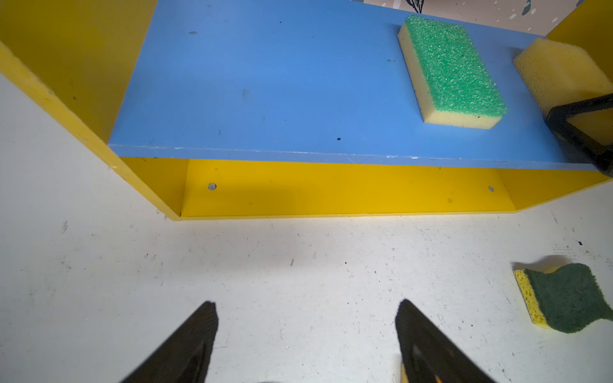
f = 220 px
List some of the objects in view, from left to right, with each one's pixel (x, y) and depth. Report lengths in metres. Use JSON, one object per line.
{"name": "blue yellow shelf", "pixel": [326, 81], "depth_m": 0.187}
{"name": "green sponge", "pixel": [452, 85], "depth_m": 0.185}

